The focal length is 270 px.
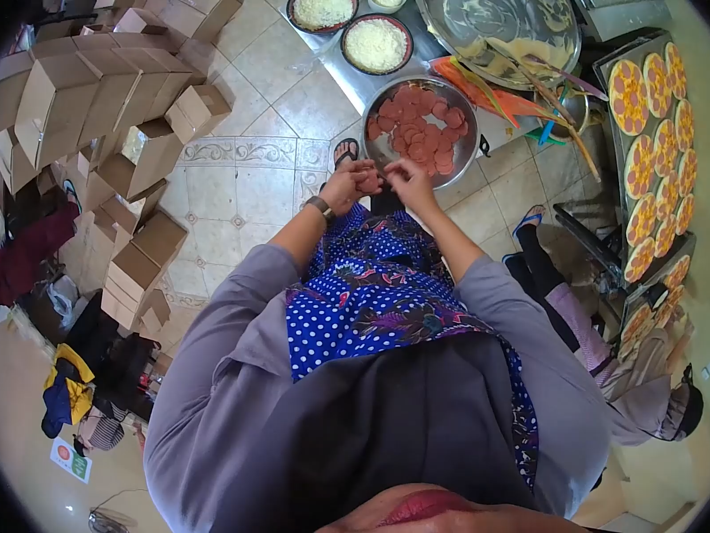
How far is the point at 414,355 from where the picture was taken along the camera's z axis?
0.684ft

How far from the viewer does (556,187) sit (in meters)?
1.149

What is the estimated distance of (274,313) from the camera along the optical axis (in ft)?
0.747

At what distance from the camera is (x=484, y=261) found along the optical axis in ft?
1.328

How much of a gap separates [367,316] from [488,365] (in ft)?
0.357

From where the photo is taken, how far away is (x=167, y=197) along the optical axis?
4.016 ft

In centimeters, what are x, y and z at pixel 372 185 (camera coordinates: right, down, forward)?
(3.3, -15.8, 51.6)

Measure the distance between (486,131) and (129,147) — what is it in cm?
146.5

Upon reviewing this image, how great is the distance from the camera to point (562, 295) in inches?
35.34

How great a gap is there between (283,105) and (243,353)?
3.723 ft

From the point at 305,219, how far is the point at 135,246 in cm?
101.4

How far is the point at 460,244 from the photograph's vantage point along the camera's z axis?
1.418ft

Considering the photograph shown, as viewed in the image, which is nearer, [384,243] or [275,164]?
[384,243]

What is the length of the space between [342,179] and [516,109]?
1.662 ft

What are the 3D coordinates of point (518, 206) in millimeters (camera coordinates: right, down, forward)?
(878, -321, 1245)

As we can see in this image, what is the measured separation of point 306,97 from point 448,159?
0.727 m

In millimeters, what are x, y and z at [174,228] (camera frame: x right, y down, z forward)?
(-1066, -219, 1335)

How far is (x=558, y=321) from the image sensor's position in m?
0.836

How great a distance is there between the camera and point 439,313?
0.708 ft
